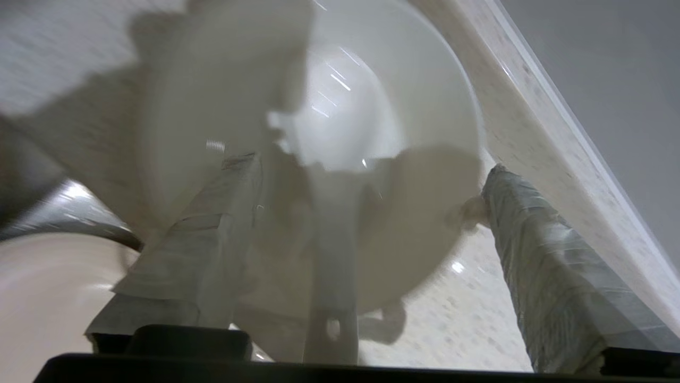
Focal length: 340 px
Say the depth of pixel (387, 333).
Approx. 176 mm
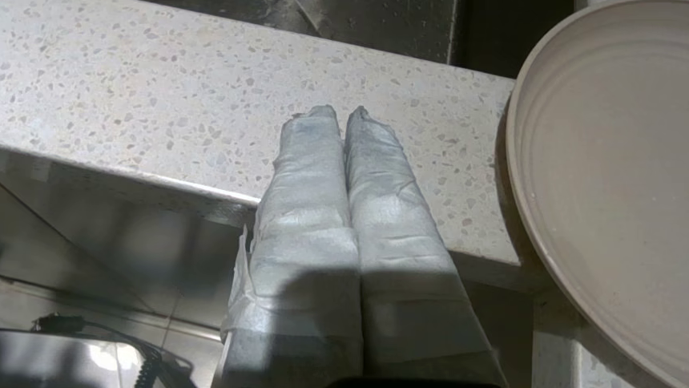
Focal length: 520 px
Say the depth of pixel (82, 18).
Approx. 254 mm
